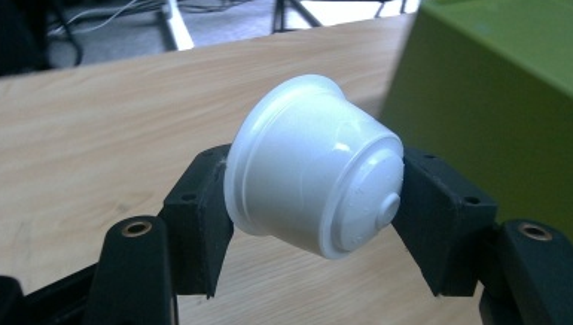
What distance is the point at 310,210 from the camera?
0.262 ft

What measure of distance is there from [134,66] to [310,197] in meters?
0.310

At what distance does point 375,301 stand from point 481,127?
119mm

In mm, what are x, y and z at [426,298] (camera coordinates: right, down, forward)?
(85, 83, 196)

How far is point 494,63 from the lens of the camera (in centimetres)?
16.9

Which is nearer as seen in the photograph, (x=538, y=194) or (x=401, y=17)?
(x=538, y=194)

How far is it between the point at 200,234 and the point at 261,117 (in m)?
0.035

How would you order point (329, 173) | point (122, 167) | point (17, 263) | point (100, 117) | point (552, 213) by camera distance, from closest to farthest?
point (329, 173)
point (552, 213)
point (17, 263)
point (122, 167)
point (100, 117)

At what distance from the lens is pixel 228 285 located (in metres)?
0.193

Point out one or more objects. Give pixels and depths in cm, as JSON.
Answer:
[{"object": "white capsule", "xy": [314, 167], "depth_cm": 8.0}]

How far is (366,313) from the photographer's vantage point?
188 millimetres

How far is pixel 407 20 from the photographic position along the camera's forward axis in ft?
1.418

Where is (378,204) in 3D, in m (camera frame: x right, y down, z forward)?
(0.024, 0.011, 0.086)

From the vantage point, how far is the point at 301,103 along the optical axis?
0.090m

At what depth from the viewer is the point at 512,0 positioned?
8.47 inches

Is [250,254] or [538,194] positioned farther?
[250,254]

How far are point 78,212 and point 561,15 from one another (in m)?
0.340

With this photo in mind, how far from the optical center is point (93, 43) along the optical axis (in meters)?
1.291
